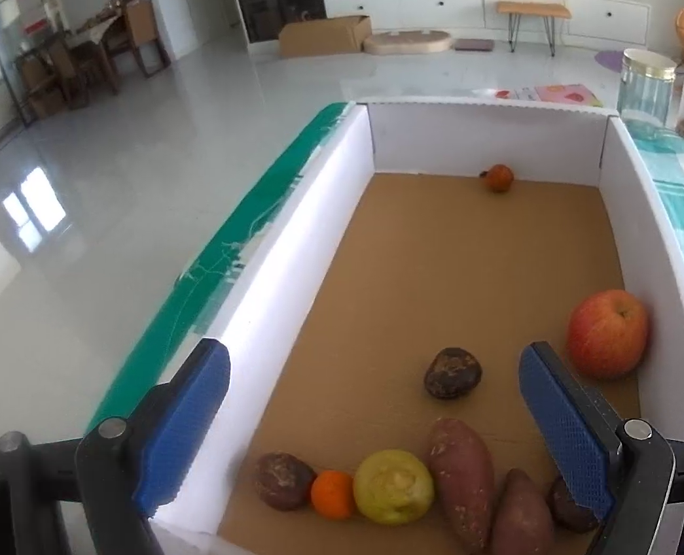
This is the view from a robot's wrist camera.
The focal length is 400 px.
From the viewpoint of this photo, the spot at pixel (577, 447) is 70mm away.
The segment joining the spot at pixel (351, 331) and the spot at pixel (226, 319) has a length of 124mm.
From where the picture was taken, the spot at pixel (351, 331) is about 341mm away.
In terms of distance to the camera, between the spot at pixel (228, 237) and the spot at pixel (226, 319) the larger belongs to the spot at pixel (228, 237).
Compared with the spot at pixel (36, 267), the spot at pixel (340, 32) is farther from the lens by 738mm.
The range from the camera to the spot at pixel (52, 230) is 1832mm.
